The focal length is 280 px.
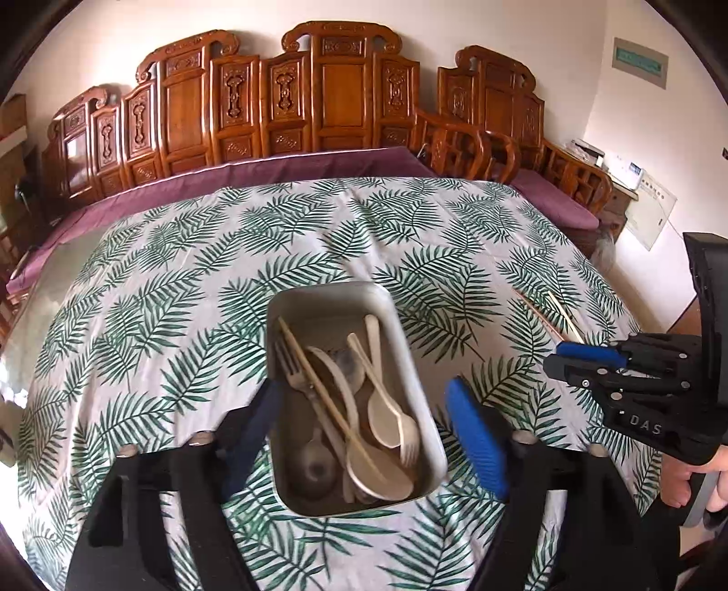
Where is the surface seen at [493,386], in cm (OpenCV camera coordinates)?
(14.1, 8.4, 27.3)

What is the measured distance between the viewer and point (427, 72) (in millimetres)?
942

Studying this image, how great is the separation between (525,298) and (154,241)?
2.134ft

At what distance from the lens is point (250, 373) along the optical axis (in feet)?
0.871

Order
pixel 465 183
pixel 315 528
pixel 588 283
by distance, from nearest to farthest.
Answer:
pixel 315 528 → pixel 588 283 → pixel 465 183

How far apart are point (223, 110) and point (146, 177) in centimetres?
47.7

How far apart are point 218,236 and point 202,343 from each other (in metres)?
0.224

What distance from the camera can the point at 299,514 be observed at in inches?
5.69

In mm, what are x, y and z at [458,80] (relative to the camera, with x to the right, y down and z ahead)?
(457, -1100, 950)

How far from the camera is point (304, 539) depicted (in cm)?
16.6

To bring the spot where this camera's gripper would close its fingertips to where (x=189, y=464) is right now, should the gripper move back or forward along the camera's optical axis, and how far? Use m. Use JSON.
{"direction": "back", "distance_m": 0.067}

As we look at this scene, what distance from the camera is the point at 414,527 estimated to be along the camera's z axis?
17.8cm

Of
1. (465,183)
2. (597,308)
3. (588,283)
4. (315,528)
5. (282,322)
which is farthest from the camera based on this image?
(465,183)

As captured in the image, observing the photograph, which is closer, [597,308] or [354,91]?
[597,308]

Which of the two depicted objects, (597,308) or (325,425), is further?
(597,308)

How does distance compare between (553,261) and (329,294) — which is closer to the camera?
(329,294)

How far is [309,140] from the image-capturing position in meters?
1.026

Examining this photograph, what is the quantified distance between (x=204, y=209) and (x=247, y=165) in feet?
1.919

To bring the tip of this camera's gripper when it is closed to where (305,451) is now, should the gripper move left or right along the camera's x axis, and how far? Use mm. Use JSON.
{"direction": "left", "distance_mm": 50}

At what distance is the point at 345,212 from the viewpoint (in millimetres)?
485

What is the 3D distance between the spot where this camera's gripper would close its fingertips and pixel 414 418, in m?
0.124

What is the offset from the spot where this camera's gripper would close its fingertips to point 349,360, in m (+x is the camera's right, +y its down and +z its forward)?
(-0.014, 0.016, 0.147)

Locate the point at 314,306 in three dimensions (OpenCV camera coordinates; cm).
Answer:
(-5.2, -0.3, 29.5)

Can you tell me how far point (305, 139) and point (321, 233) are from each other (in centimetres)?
86.7

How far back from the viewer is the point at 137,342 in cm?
27.1

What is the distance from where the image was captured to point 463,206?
1.789 feet

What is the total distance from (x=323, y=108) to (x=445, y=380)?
3.853 feet
